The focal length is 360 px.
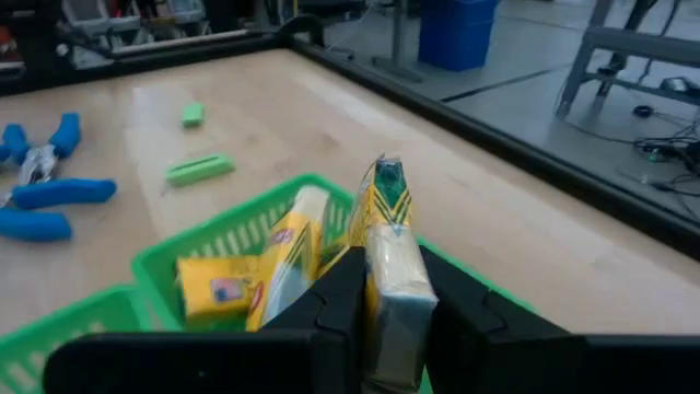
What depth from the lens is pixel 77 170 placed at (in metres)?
0.337

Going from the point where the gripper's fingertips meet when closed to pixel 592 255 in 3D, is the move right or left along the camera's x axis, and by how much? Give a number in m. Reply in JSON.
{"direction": "right", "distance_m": 0.156}

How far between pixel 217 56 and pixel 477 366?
668 mm

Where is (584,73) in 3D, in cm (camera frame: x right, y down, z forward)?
(158.4, -85.8, 239.0)

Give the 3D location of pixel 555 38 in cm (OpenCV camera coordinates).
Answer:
(225.7, -178.9, 390.1)

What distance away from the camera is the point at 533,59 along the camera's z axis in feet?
11.145

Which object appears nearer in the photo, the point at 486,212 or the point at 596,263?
the point at 596,263

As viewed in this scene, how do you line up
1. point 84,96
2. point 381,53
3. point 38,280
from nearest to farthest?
point 38,280, point 84,96, point 381,53

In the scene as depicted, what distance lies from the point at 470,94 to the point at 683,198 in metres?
1.457

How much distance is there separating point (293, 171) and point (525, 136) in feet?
7.219

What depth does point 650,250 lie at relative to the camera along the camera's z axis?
24.8 cm

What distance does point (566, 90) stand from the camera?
2471 millimetres

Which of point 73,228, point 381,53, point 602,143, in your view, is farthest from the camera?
point 381,53

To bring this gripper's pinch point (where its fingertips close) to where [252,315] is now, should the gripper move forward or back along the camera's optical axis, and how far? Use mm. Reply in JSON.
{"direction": "forward", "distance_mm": 40}

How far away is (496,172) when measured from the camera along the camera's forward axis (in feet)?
1.078

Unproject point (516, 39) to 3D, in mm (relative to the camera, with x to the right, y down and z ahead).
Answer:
(1836, -1779, 3913)

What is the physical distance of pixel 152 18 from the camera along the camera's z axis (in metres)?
1.924

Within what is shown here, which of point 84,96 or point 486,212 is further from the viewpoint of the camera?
point 84,96

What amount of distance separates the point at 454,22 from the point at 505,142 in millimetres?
3005

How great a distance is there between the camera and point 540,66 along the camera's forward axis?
3223 mm

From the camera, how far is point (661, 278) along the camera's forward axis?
0.748 feet

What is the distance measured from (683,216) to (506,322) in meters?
0.284

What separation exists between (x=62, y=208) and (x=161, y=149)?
0.346ft

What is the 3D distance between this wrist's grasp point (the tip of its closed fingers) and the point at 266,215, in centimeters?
11.1

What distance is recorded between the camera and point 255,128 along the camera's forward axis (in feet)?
1.317

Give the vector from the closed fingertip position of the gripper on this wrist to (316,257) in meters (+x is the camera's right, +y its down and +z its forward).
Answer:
(-0.026, 0.008, 0.054)

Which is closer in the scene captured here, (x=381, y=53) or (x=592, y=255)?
(x=592, y=255)
